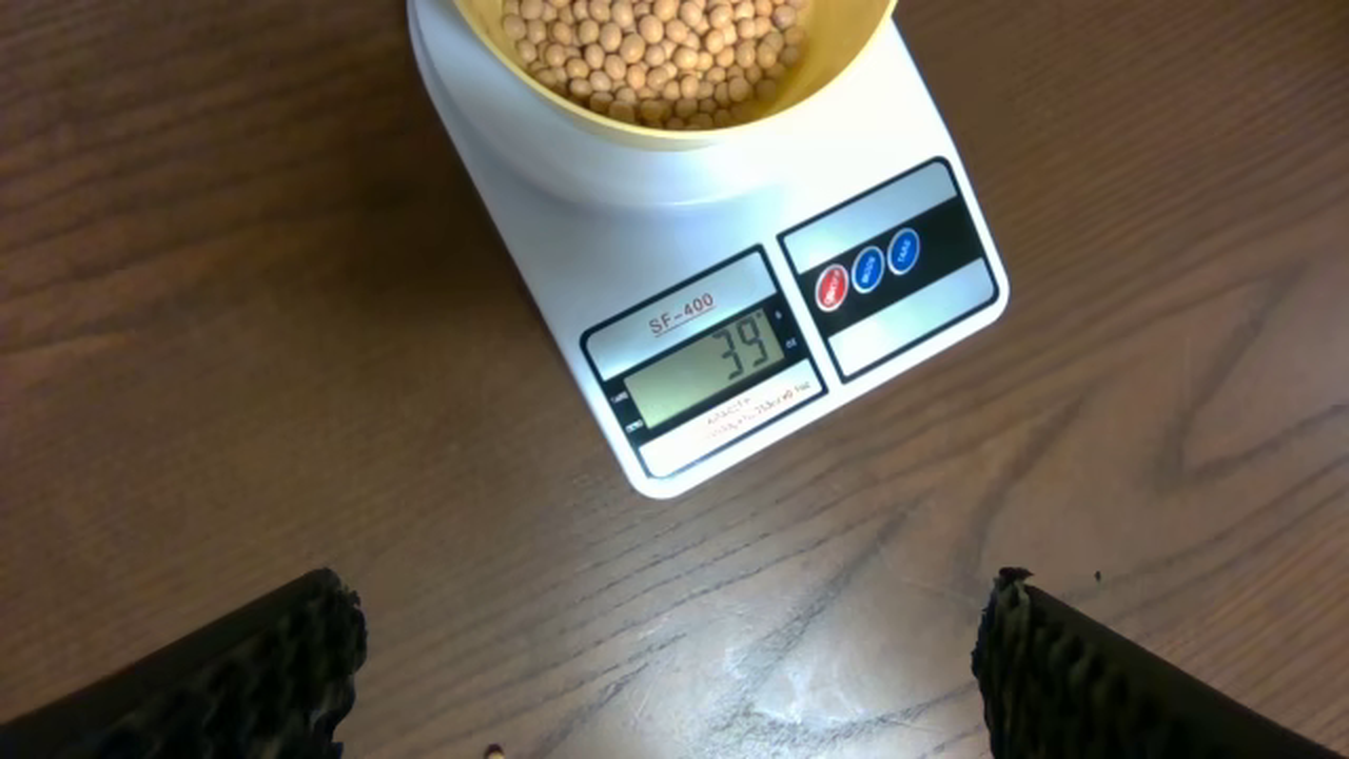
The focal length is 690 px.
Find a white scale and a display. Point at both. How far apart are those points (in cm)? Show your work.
White scale: pixel (766, 266), depth: about 22.6 cm
Display: pixel (738, 348), depth: about 22.7 cm
Difference across the image: about 2.9 cm
Depth difference = 22.7 - 22.6 = 0.1 cm
Straight-line distance = sqrt(difference across the image^2 + depth difference^2) = sqrt(2.9^2 + 0.1^2) = 2.9 cm
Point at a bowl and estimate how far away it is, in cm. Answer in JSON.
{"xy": [831, 39], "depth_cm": 18.6}
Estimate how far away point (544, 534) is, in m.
0.23
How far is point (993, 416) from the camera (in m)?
0.26
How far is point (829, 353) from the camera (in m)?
0.23
